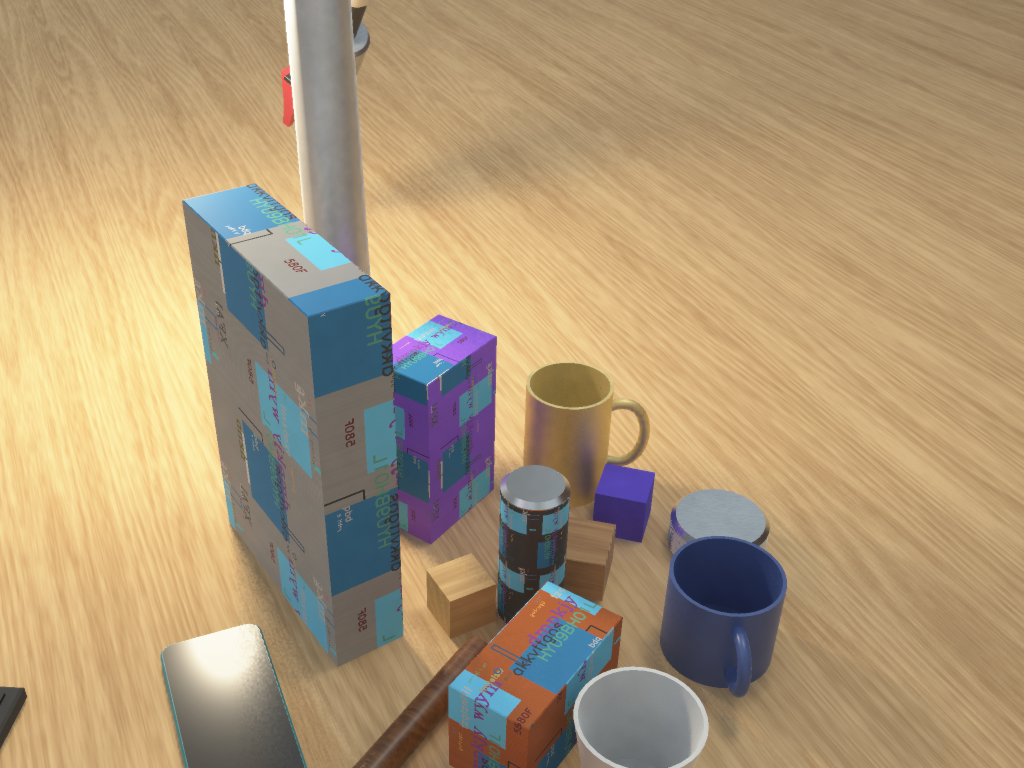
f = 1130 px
From where the picture was taken, the mug at (721, 635) is about 83 cm away.
Seen from the camera, the cube at (624, 500) lies at a depth of 98 cm.
The box at (302, 413) is at a depth of 76 cm.
Pixel (234, 423) has a depth from the camera of 90 cm.
Looking through the camera, the block at (461, 595) is about 88 cm away.
Seen from the camera, pixel (547, 678) lies at a depth of 76 cm.
The camera's distance to pixel (802, 48) is greater than its distance to pixel (337, 1) by 131 cm.
